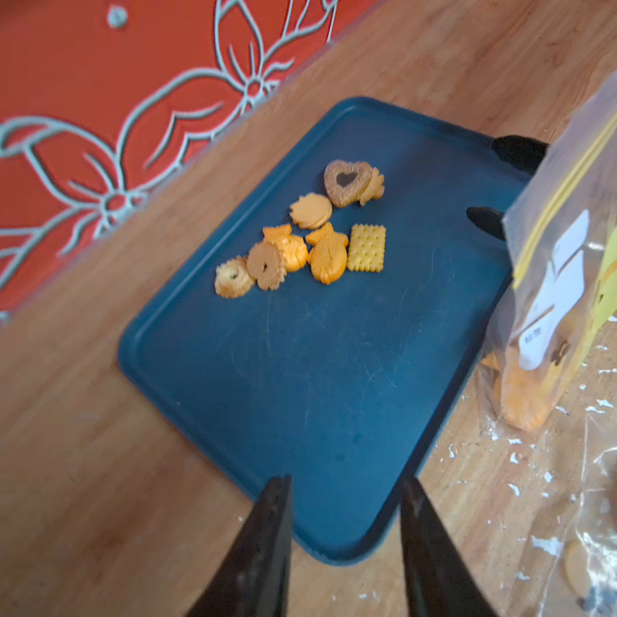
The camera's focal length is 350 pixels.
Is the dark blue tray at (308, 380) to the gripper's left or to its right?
left
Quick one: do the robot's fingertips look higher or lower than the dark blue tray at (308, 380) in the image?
lower
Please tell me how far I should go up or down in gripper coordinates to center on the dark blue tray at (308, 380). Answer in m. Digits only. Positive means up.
-0.091
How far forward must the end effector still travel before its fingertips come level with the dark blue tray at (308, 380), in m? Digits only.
0.156
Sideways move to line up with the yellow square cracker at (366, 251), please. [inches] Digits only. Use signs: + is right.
0.7
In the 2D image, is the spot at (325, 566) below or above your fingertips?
below
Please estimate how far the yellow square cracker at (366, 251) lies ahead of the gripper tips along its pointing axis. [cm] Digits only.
23.7
